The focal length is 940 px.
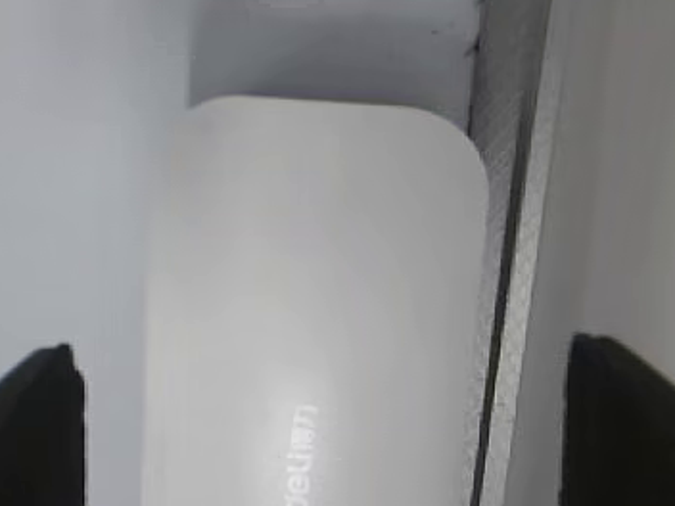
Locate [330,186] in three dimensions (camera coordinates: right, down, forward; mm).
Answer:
(-1, -13, 180)

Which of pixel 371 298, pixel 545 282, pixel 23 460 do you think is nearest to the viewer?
pixel 23 460

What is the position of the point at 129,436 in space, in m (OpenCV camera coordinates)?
(-0.047, 0.041, 0.216)

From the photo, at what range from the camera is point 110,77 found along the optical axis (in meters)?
0.193

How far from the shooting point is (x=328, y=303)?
0.606ft

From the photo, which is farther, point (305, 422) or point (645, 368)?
point (305, 422)

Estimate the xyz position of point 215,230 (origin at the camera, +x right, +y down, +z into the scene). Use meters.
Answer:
(-0.024, -0.004, 0.183)

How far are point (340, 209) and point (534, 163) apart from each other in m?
0.045

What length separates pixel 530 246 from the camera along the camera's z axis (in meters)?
0.205

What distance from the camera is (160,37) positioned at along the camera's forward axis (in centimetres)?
19.0

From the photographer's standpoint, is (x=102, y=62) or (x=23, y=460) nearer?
(x=23, y=460)

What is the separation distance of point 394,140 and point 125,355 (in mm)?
79

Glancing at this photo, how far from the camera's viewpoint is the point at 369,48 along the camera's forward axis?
18.9 cm

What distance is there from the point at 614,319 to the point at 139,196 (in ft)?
0.355

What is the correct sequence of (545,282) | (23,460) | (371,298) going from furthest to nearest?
(545,282) > (371,298) > (23,460)

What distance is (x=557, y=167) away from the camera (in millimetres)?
204

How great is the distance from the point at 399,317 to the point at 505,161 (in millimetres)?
40

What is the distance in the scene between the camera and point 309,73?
0.629 feet

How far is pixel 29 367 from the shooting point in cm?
10.9

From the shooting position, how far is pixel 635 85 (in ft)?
0.648

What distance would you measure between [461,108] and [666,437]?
0.357 ft

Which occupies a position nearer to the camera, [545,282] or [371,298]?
[371,298]

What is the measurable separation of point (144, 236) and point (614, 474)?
12.5 cm
